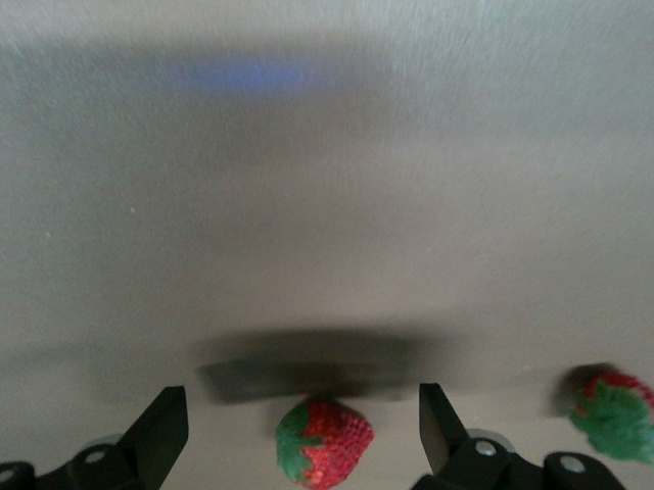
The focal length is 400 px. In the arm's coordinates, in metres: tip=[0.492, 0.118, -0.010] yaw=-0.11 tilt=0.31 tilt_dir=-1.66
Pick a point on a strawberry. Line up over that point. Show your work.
Strawberry: at (323, 438)
Spot straight below the gripper: (303, 390)
Offset right in the image ≈ 0.008 m
Offset up in the image ≈ -0.005 m
Image right, in the arm's axes = (cos(yaw), sin(yaw)) = (cos(-0.11), sin(-0.11)) = (0.994, -0.110)
Image up, in the arm's axes = (-sin(yaw), cos(yaw)) = (0.110, 0.994)
Move = offset right × image right + offset up × image up = 0.008 × (0.994, -0.110) + (-0.005) × (0.110, 0.994) = (0.007, -0.006) m
Target = tip + move = (0.492, 0.118) + (0.007, -0.006) = (0.499, 0.112) m
Distance to move = √(0.007² + (-0.006)²) = 0.009 m
Lined up already (within 0.02 m)? 0.009 < 0.02, so yes
